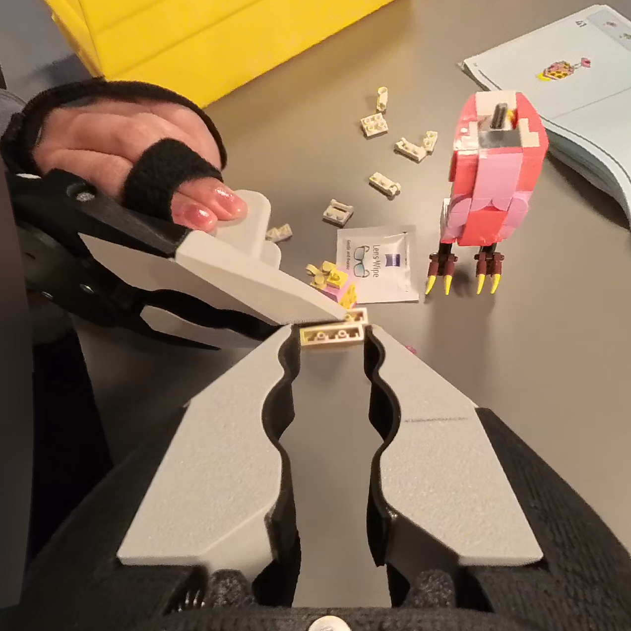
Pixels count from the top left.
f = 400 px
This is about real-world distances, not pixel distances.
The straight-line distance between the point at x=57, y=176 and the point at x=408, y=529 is 163 mm.
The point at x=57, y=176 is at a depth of 154 mm.
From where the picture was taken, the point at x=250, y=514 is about 67 mm away.
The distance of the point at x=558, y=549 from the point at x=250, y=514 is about 51 mm.
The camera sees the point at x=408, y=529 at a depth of 63 mm.
